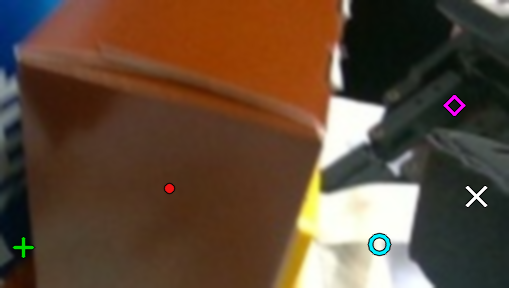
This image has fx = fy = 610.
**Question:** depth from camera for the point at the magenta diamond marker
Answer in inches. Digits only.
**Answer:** 12.0

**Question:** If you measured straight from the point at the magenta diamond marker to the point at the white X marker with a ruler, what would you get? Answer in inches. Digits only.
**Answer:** 8.9

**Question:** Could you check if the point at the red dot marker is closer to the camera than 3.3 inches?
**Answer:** No

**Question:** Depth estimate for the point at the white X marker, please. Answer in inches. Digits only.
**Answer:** 3.5

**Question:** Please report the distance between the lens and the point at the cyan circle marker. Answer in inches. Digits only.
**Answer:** 10.1

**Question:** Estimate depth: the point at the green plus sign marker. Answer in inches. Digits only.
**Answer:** 6.1

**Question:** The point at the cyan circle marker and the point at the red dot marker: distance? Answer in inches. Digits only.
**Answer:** 6.4

